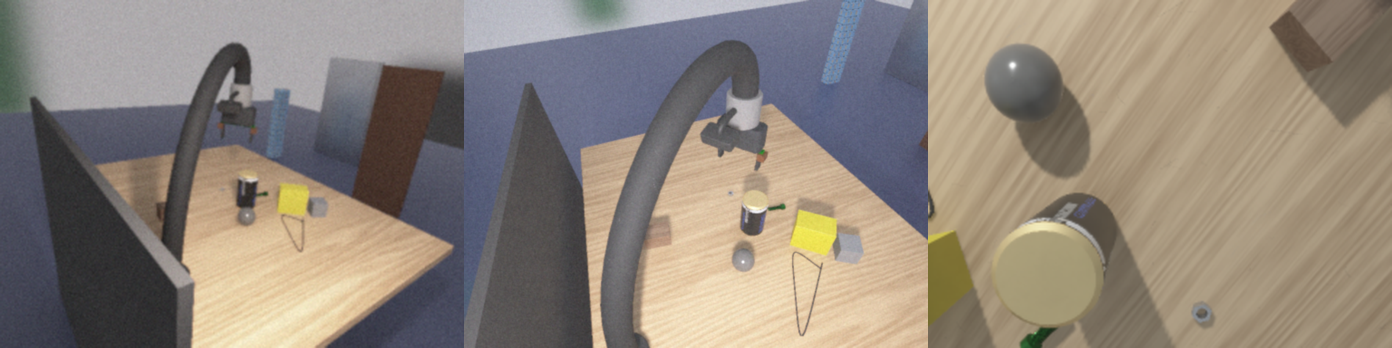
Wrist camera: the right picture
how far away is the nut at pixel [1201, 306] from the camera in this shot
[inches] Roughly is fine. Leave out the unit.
13
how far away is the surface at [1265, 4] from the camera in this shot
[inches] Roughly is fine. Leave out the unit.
13
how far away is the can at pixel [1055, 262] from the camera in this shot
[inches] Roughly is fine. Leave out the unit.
8
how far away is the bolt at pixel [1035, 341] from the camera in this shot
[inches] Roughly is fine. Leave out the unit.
13
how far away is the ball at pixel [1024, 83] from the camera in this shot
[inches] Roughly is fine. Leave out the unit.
11
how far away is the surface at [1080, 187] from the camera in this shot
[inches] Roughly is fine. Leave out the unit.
13
